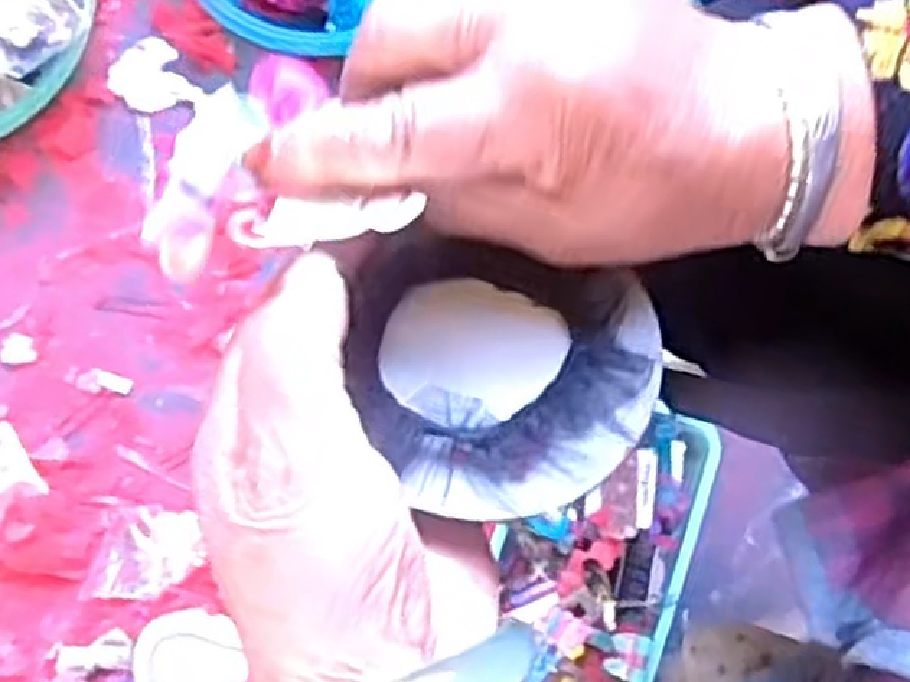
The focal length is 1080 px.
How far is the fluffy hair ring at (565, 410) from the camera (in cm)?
28.2
